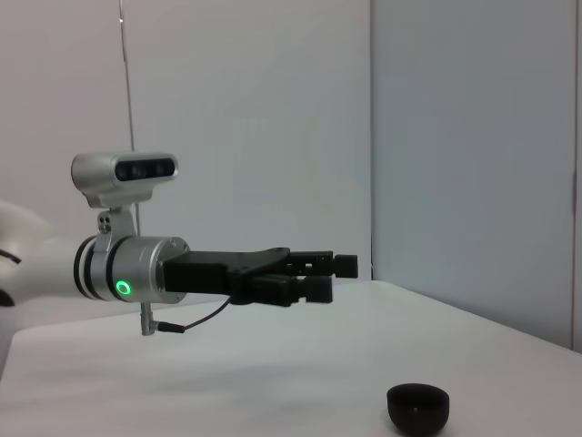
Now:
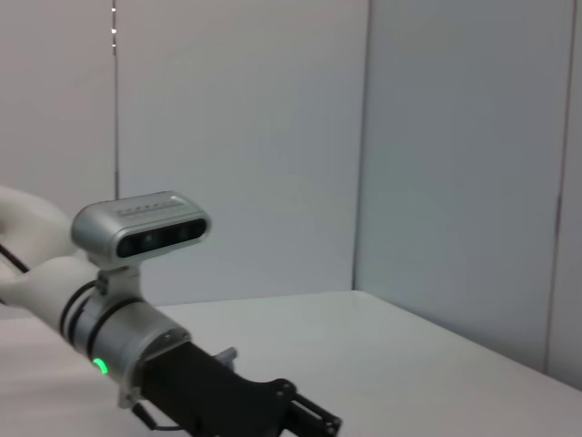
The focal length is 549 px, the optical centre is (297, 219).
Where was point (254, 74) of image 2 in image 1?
[262, 69]
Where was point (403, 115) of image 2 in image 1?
[413, 102]
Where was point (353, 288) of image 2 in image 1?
[372, 279]
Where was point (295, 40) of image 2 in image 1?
[301, 34]
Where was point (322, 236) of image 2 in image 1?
[337, 227]
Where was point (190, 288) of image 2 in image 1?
hidden
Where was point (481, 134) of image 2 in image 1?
[493, 116]
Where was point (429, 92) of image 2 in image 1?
[439, 77]
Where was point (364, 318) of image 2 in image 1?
[384, 306]
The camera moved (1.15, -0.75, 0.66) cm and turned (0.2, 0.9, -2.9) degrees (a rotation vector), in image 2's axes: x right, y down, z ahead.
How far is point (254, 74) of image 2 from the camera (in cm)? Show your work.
Match in image 1: (262, 69)
Lens distortion: small
Corrected for the turn = (262, 69) rotated by (-0.2, -0.9, 2.9) degrees = (261, 69)
Disparity in x = 261 − 254 = 7 px, too small to triangulate
Estimated depth ≈ 84.9 cm
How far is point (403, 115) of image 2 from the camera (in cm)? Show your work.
Match in image 1: (413, 102)
Lens distortion: small
Corrected for the turn = (413, 102) rotated by (-0.2, -0.9, 2.9) degrees = (410, 110)
Disparity in x = 410 − 403 = 7 px, too small to triangulate
Estimated depth ≈ 85.4 cm
